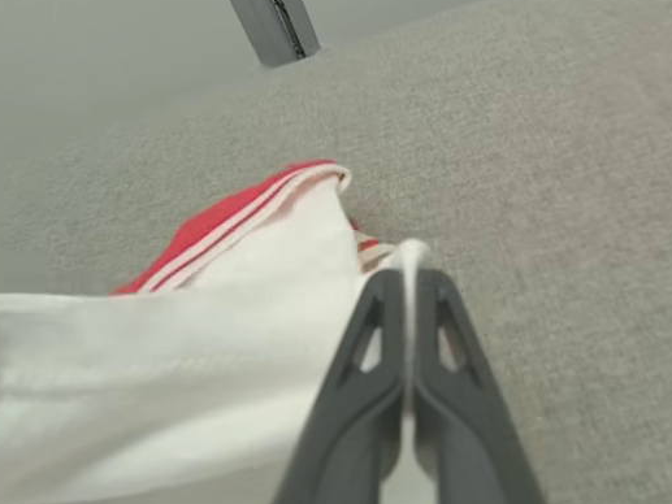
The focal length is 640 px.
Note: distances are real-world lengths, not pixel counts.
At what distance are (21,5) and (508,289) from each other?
0.610 metres

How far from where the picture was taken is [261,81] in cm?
34.5

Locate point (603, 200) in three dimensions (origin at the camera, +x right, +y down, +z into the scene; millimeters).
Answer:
(78, -15, 177)

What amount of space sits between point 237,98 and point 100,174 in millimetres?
76

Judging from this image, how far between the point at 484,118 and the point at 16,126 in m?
0.615

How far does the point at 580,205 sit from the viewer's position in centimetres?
17.9

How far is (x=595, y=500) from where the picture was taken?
0.121m

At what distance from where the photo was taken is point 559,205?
0.597 ft

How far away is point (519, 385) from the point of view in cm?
14.5

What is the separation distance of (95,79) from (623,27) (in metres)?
0.552

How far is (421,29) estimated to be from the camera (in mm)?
325

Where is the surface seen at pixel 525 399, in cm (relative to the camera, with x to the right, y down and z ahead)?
(4.4, 3.4, 14.2)

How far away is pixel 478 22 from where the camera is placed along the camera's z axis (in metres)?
0.307

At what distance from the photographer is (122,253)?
248mm

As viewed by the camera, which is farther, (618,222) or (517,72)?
(517,72)

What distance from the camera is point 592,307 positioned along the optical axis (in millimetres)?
153

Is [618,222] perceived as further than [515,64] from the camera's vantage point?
No

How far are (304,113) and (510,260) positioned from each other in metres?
0.145

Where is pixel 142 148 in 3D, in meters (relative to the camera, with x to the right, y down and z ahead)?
(-0.092, -0.050, 0.321)
